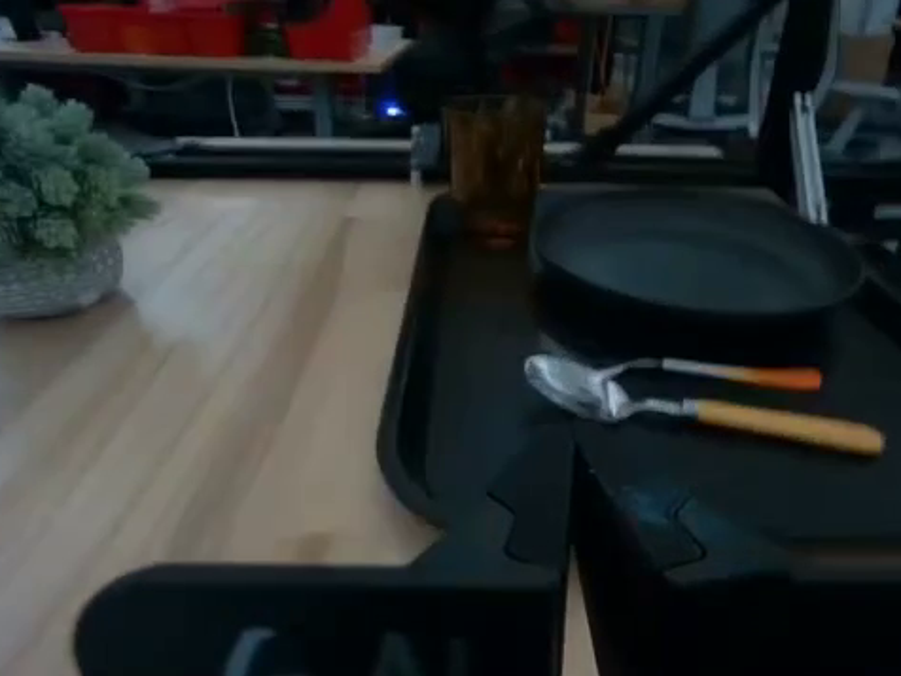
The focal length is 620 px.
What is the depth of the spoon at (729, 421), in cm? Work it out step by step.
Actual size ≈ 19.0 cm
Opposite edges: (527, 377), (877, 454)
Size in the image = √((877 − 527)² + (454 − 377)²) = 358 px
Depth = focal length × actual size ÷ size in the image = 620 × 19.0 ÷ 358 = 32.9 cm
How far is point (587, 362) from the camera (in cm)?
39.1
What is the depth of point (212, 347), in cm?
39.2
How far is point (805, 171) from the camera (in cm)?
64.3
